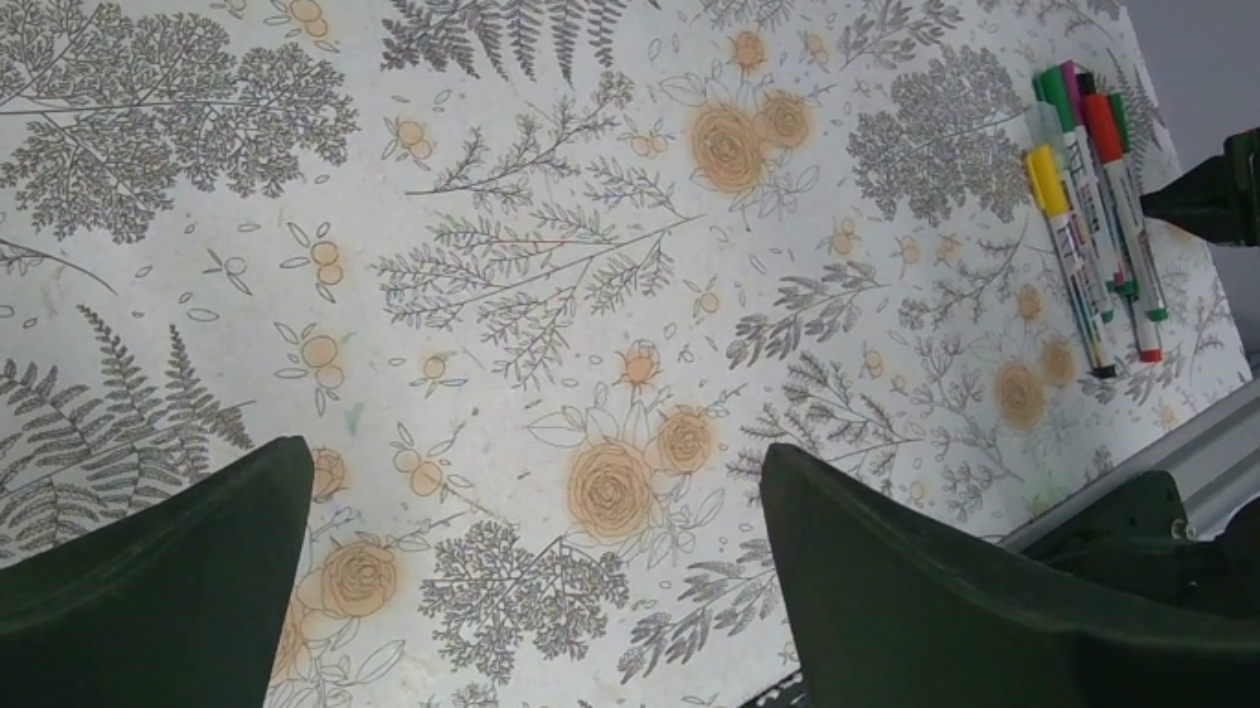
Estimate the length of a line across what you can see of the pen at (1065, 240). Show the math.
Physical span ~ 14.2 cm
Edge pixels: (1035, 148), (1111, 376)
Span in the image = sqrt((1111 - 1035)**2 + (376 - 148)**2) = 240 px
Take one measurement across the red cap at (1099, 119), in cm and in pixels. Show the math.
Physical span ~ 4.2 cm
Edge pixels: (1091, 94), (1113, 160)
Span in the image = sqrt((1113 - 1091)**2 + (160 - 94)**2) = 70 px
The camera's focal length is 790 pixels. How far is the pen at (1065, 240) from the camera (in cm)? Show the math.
Distance from the camera = focal length * physical span / span in the image = 790 * 14.2 / 240 = 46.7 cm
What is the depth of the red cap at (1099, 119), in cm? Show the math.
Distance from the camera = focal length * physical span / span in the image = 790 * 4.2 / 70 = 47.4 cm
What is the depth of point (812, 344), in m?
0.38
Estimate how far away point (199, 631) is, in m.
0.10
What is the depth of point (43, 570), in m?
0.09
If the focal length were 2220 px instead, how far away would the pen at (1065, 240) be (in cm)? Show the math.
Distance from the camera = focal length * physical span / span in the image = 2220 * 14.2 / 240 = 131.3 cm
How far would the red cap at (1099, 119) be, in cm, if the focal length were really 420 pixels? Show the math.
Distance from the camera = focal length * physical span / span in the image = 420 * 4.2 / 70 = 25.2 cm
